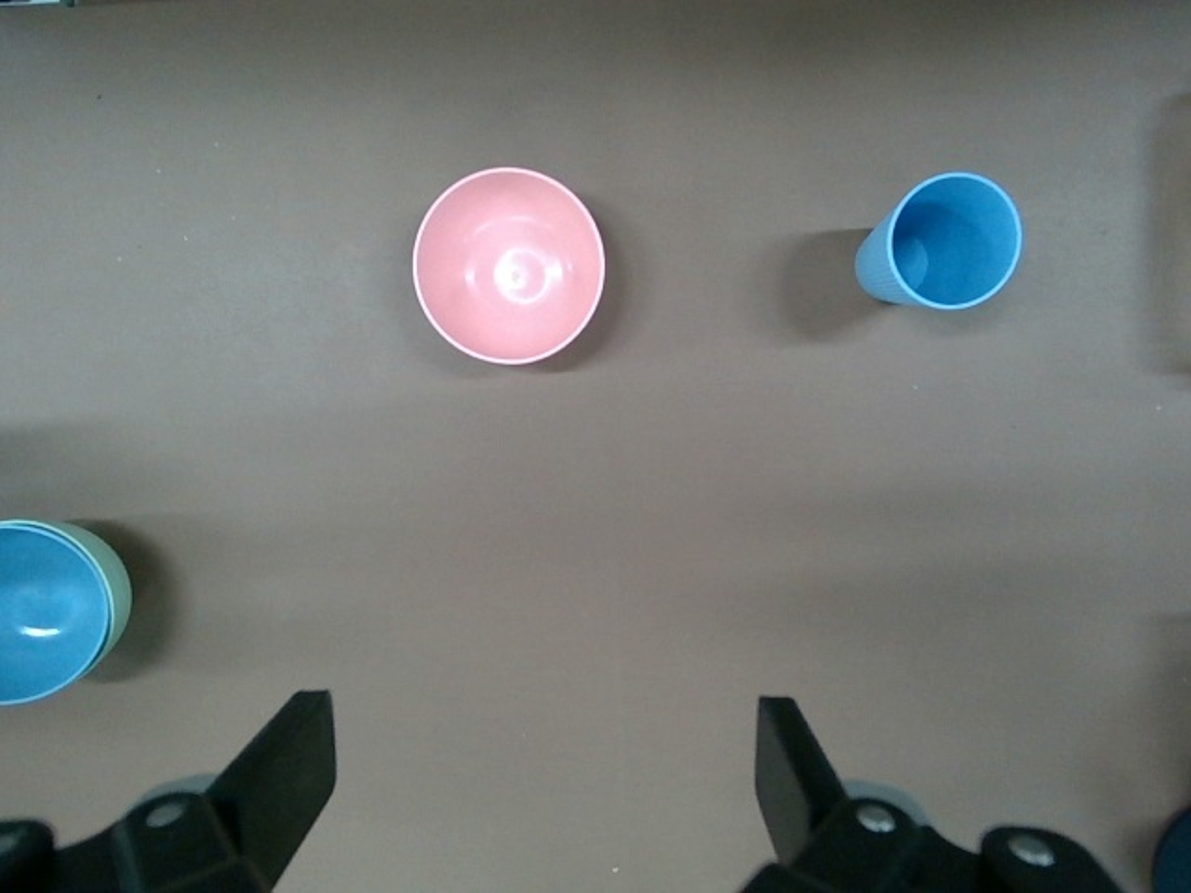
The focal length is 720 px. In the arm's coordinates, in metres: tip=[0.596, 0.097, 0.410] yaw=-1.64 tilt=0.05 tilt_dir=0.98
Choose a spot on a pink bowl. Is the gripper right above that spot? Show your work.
Pink bowl: pixel (507, 250)
Where the gripper would land: (605, 477)
Offset right in the image ≈ -0.071 m
Offset up in the image ≈ 0.175 m
Image right, in the arm's axes = (cos(yaw), sin(yaw)) = (cos(-1.64), sin(-1.64)) = (-0.069, -0.998)
Image up, in the arm's axes = (-sin(yaw), cos(yaw)) = (0.998, -0.069)
Move = offset right · image right + offset up · image up = -0.071 · (-0.069, -0.998) + 0.175 · (0.998, -0.069) = (0.180, 0.059) m
New position = tip + move = (0.596, 0.097) + (0.180, 0.059) = (0.776, 0.156) m
Length of the move = √(0.180² + 0.059²) = 0.189 m
Lined up (within 0.02 m)? 0.189 ≥ 0.02, so no
